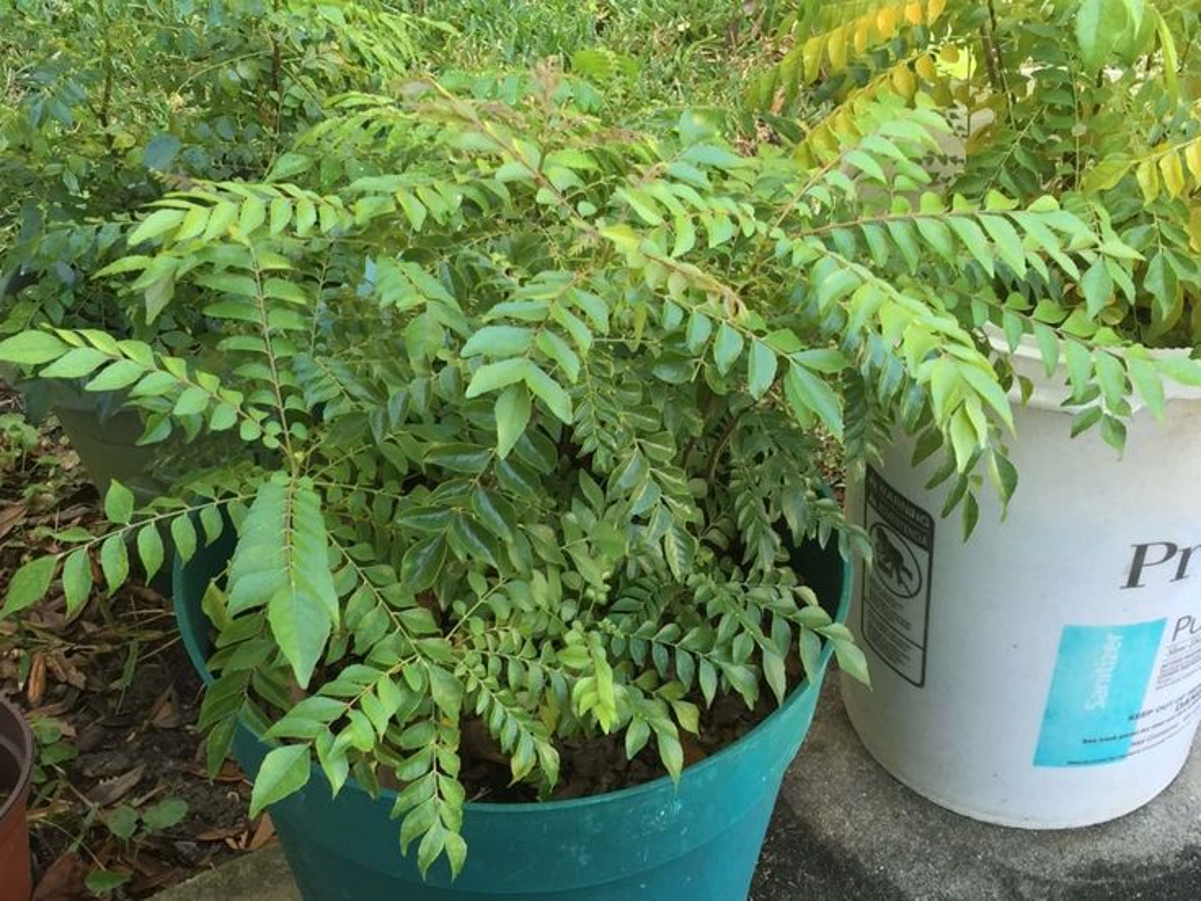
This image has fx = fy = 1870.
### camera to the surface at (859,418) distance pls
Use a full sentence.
Relative to the camera, the surface at (859,418) sits at a depth of 1.10 metres.

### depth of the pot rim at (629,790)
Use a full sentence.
The camera's distance to the pot rim at (629,790) comes out to 1.10 metres.

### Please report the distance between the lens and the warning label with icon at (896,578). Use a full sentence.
Measured from the camera, the warning label with icon at (896,578) is 1.38 metres away.

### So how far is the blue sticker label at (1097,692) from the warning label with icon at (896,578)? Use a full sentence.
Going straight from the blue sticker label at (1097,692) to the warning label with icon at (896,578) covers 0.17 metres.

